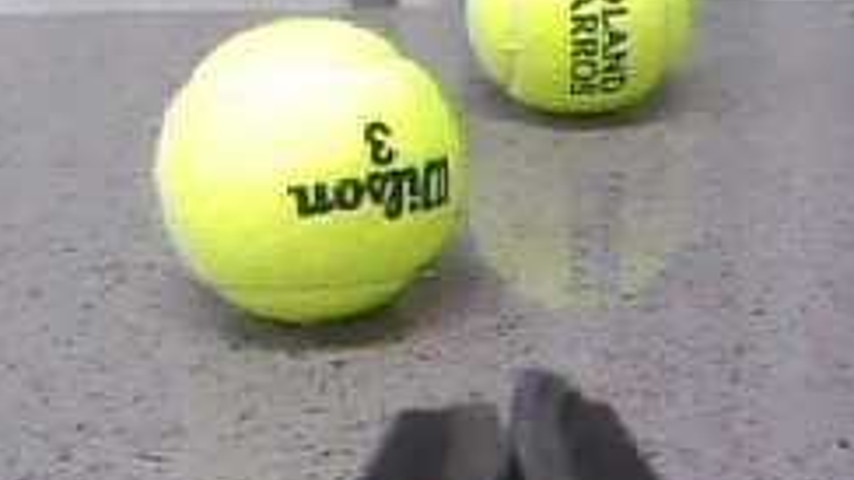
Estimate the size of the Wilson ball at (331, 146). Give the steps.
Real span ≈ 6.8 cm
Edge pixels: (199, 280), (419, 59)
Apparent span = √((419 − 199)² + (280 − 59)²) = 312 px
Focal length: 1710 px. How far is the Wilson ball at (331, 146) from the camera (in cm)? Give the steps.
Distance = focal length × real span ÷ apparent span = 1710 × 6.8 ÷ 312 = 37.3 cm
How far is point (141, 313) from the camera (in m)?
0.398
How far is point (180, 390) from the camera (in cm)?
36.2
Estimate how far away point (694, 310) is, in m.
0.394
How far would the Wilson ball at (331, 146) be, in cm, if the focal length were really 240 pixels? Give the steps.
Distance = focal length × real span ÷ apparent span = 240 × 6.8 ÷ 312 = 5.2 cm
